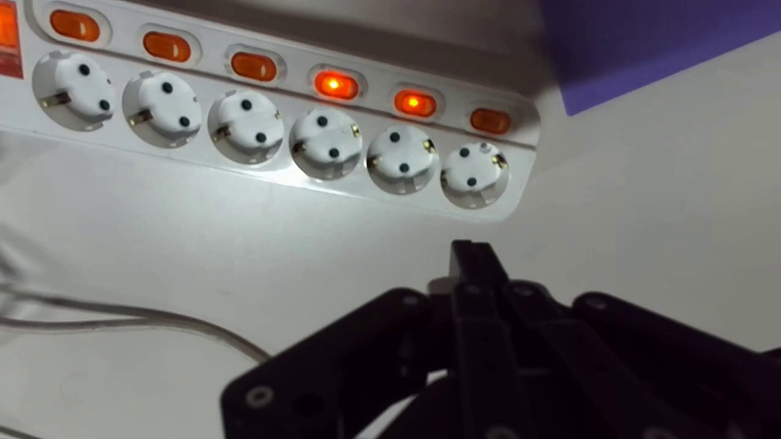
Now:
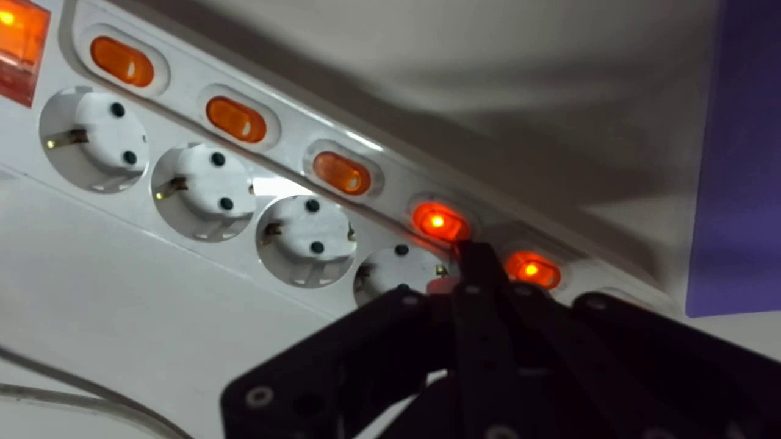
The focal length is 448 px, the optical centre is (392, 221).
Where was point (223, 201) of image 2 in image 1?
[181, 120]
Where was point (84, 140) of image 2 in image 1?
[68, 100]
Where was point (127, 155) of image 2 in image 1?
[101, 103]
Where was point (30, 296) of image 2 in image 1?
[71, 246]
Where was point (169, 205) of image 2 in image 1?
[142, 128]
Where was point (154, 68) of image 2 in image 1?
[98, 24]
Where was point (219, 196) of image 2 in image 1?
[177, 116]
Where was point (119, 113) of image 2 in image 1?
[86, 72]
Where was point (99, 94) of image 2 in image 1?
[67, 59]
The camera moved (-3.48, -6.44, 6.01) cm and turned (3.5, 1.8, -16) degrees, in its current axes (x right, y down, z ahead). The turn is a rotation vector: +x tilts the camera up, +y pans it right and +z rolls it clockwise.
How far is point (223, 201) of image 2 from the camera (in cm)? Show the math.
In image 1: (181, 120)
Lens distortion: small
Corrected for the turn = (181, 120) rotated by (-3.5, -1.8, 16) degrees = (200, 91)
Shift in y = 91 − 201 = -110 px
Pixels from centre = 91 − 221 = -130 px
Depth = (focal length × move down − pixels from centre × move ahead) ÷ shift = (448 × (-6.44) − (-130) × 6.01) ÷ (-110) = (-2885.12 − (-781.3)) ÷ (-110) = -2103.82 ÷ (-110) = 19.1 cm
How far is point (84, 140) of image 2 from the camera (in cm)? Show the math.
In image 1: (68, 100)
Lens distortion: small
Corrected for the turn = (68, 100) rotated by (-3.5, -1.8, 16) degrees = (96, 40)
Shift in y = 40 − 140 = -100 px
Pixels from centre = 40 − 221 = -181 px
Depth = (focal length × move down − pixels from centre × move ahead) ÷ shift = (448 × (-6.44) − (-181) × 6.01) ÷ (-100) = (-2885.12 − (-1087.81)) ÷ (-100) = -1797.31 ÷ (-100) = 18.0 cm
